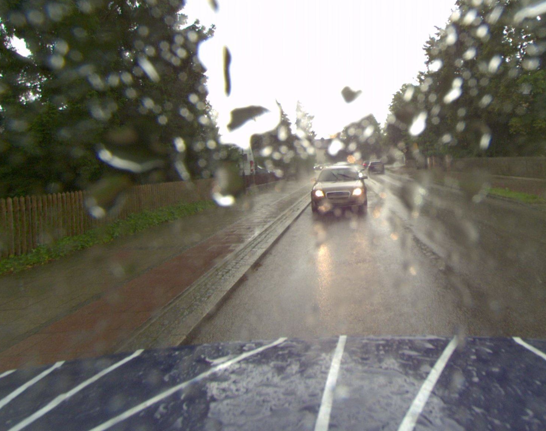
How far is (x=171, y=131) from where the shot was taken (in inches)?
376

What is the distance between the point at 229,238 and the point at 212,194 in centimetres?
610

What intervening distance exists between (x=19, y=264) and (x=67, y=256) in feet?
2.41

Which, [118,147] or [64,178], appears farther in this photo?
[64,178]

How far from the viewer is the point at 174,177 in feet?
41.8

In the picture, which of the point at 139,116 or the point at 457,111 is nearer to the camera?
the point at 139,116

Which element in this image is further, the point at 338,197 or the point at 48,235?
the point at 338,197

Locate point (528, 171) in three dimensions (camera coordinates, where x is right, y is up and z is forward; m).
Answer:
(11.85, 1.90, 13.61)

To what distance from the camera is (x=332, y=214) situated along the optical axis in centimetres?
983

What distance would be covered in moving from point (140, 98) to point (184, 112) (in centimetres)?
204

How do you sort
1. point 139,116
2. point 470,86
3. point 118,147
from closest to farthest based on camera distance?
point 118,147 → point 139,116 → point 470,86

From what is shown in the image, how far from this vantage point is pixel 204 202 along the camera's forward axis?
12892 mm

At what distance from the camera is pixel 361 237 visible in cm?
721

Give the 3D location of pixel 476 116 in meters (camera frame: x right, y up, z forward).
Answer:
(12.54, 5.94, 18.27)

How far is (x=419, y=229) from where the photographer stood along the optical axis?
24.8ft

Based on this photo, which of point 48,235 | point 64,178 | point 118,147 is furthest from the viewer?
point 64,178

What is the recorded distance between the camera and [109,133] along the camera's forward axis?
28.4ft

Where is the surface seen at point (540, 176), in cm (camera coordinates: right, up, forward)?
(1168, 156, 1272)

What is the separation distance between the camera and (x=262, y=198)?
652 inches

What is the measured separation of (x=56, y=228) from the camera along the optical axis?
691cm

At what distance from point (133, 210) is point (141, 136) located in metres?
2.27

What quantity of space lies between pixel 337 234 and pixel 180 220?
5.00m

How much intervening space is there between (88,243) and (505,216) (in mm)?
9407
